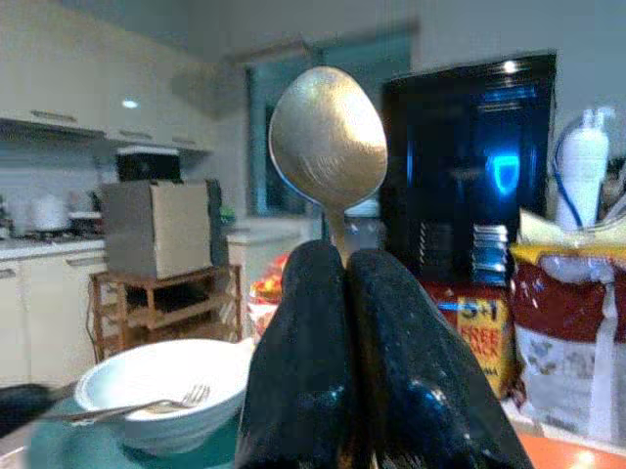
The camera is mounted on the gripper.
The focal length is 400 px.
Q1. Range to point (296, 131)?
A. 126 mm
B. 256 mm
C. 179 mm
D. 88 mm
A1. A

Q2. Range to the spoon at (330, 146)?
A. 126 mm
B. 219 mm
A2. A

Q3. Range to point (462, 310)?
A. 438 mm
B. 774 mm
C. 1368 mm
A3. A

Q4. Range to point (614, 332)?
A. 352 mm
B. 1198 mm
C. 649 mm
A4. A

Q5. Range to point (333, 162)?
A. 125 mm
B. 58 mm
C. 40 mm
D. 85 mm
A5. A

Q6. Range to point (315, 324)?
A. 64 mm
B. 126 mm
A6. A

